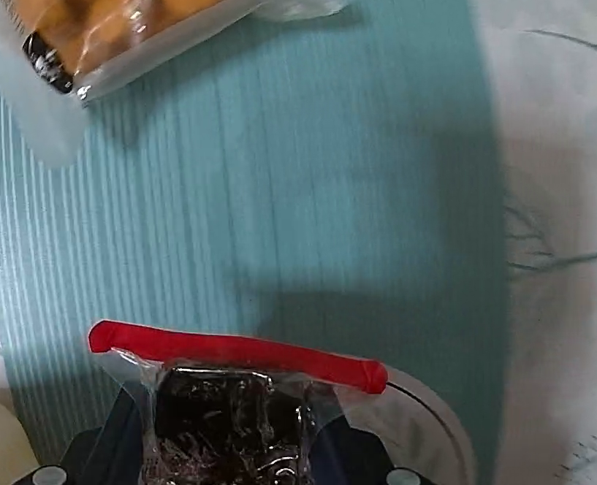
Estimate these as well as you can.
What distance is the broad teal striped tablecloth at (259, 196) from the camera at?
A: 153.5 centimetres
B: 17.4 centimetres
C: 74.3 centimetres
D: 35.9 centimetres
B
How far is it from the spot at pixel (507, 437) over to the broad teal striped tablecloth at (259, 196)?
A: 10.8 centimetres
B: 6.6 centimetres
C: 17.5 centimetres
C
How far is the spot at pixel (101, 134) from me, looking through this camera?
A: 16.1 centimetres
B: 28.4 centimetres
A
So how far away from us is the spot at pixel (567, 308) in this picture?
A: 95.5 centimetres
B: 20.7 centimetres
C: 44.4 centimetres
B
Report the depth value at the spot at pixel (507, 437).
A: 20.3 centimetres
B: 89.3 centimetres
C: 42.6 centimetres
A
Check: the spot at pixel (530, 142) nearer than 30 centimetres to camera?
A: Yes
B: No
A
